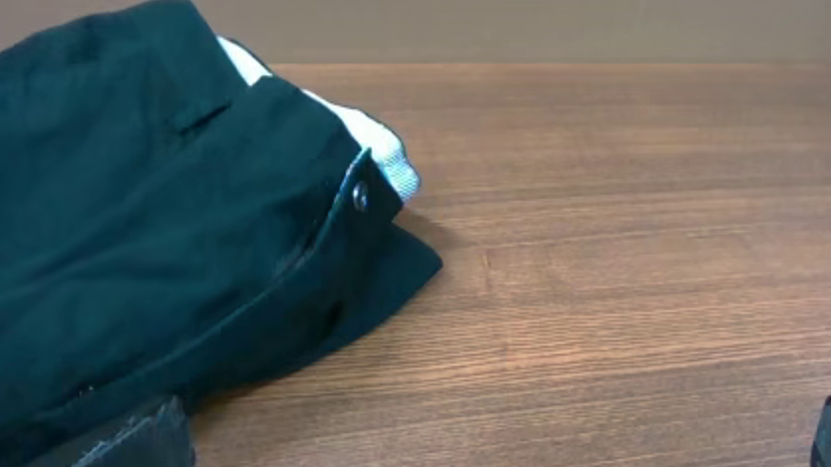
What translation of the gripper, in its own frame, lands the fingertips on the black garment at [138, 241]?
Left: 15.1 cm, down: 5.8 cm, forward: 15.7 cm
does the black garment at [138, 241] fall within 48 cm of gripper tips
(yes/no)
Yes
